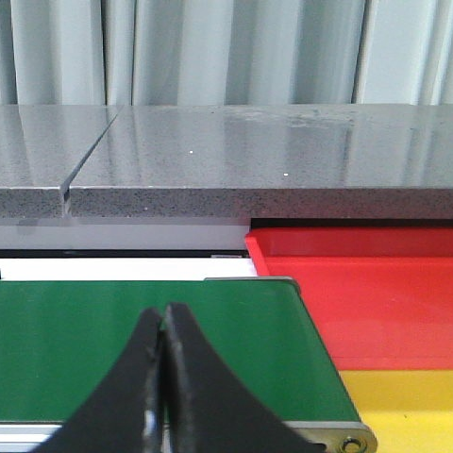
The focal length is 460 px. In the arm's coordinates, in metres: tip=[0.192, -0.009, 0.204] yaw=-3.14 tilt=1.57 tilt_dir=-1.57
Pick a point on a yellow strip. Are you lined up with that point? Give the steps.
Yellow strip: pixel (412, 410)
Where the gripper would land if lowered straight down: below the picture
Error right in the picture ≈ 0.175 m
Error up in the picture ≈ 0.175 m
Picture right, in the arm's axes = (cos(yaw), sin(yaw)) = (cos(-3.14), sin(-3.14)) = (-1.000, -0.002)
Picture up, in the arm's axes = (-sin(yaw), cos(yaw)) = (0.002, -1.000)
Move = error right × picture right + error up × picture up = 0.175 × (-1.000, -0.002) + 0.175 × (0.002, -1.000) = (-0.175, -0.175) m
New position = tip + move = (0.192, -0.009) + (-0.175, -0.175) = (0.017, -0.184) m
Length of the move = √((-0.175)² + (-0.175)²) = 0.247 m
Lined up (within 0.02 m)? 0.247 ≥ 0.02, so no
